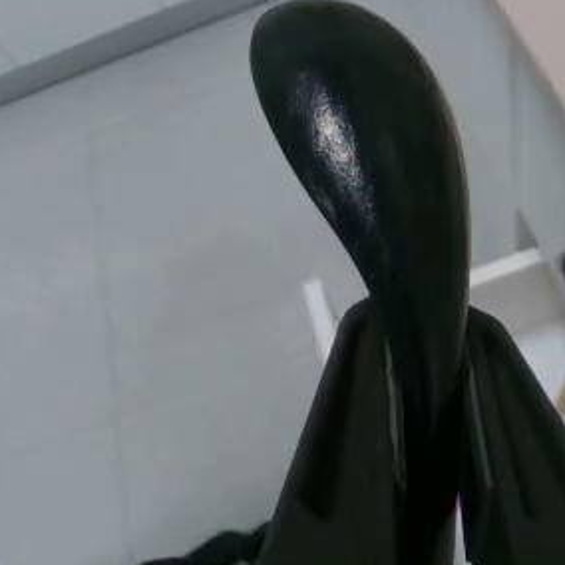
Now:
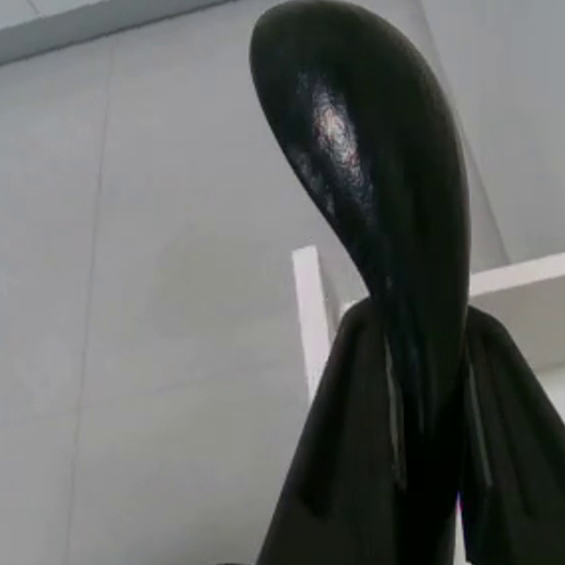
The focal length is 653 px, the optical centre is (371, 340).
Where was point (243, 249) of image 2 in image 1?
[235, 259]
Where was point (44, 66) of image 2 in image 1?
[22, 109]
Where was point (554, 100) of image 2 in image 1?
[476, 142]
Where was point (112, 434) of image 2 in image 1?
[148, 433]
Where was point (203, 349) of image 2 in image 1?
[214, 350]
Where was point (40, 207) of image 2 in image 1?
[45, 242]
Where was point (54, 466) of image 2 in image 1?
[102, 467]
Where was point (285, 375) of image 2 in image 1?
[288, 364]
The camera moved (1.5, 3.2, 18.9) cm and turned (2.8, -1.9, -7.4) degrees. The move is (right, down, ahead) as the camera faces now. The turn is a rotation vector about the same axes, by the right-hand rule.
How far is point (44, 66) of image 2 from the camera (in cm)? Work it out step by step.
Match in image 1: (22, 109)
Lens distortion: small
Corrected for the turn = (22, 109) rotated by (-2.8, 1.9, 7.4) degrees = (84, 108)
Parallax in y = 108 - 66 = 42 px
Pixels from centre = 108 - 340 = -232 px
Depth = (focal length * move down - pixels from centre * move ahead) / parallax = (653 * 3.2 - (-232) * 18.9) / 42 = (2089.6 - (-4384.8)) / 42 = 6474.4 / 42 = 154.2 cm
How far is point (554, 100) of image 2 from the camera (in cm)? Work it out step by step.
Match in image 1: (476, 142)
Lens distortion: small
Corrected for the turn = (476, 142) rotated by (-2.8, 1.9, 7.4) degrees = (519, 191)
Parallax in y = 191 - 100 = 91 px
Pixels from centre = 191 - 340 = -149 px
Depth = (focal length * move down - pixels from centre * move ahead) / parallax = (653 * 3.2 - (-149) * 18.9) / 91 = (2089.6 - (-2816.1)) / 91 = 4905.7 / 91 = 53.9 cm
